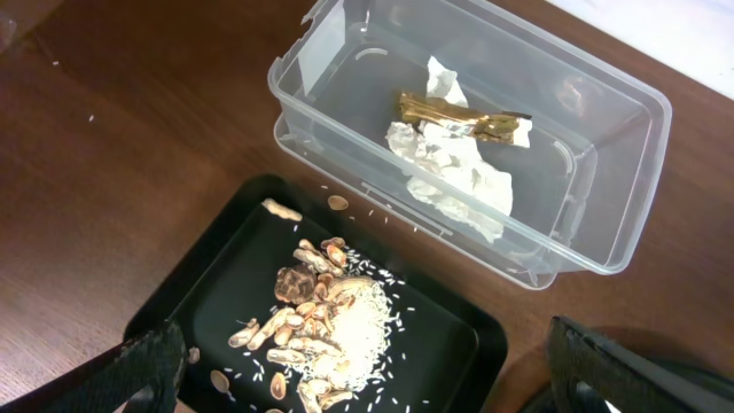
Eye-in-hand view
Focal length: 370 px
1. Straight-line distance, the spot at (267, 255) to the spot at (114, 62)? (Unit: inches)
Looks like 10.7 inches.
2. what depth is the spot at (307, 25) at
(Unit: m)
Roughly 0.346 meters.
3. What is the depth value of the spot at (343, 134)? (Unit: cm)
About 29.8 centimeters.
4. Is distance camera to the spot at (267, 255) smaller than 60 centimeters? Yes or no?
yes
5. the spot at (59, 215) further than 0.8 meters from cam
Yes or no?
no
